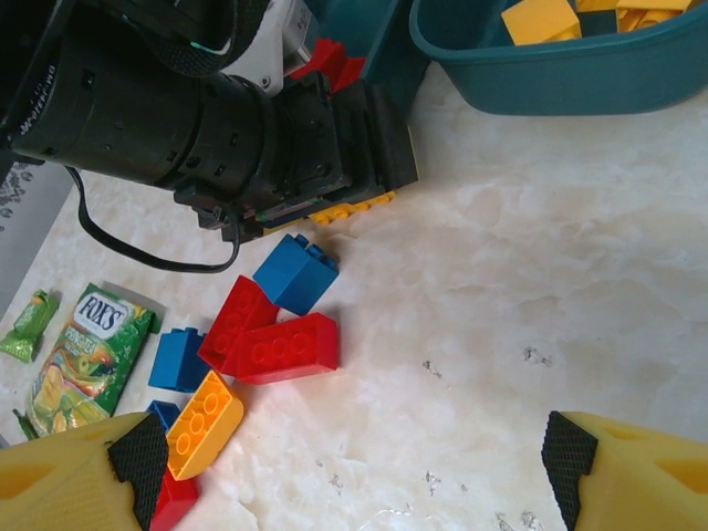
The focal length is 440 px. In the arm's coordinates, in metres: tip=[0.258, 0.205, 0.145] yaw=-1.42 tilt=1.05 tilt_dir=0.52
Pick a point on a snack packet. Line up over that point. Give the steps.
Snack packet: pixel (83, 360)
Spot straight below the gripper: (517, 467)
Offset right in the image ~ -0.338 m
Offset up in the image ~ 0.096 m
Image right, in the arm's axes = (cos(yaw), sin(yaw)) = (cos(-1.42), sin(-1.42)) = (0.150, -0.989)
Image up, in the arm's axes = (-sin(yaw), cos(yaw)) = (0.989, 0.150)
Move = offset right * image right + offset up * image up = -0.338 * (0.150, -0.989) + 0.096 * (0.989, 0.150) = (0.044, 0.349) m
Goal = tip + move = (0.258, 0.205) + (0.044, 0.349) = (0.302, 0.554) m
Distance to move = sqrt(0.044**2 + 0.349**2) = 0.352 m
Lined up before the move (within 0.02 m)? 0.352 >= 0.02, so no
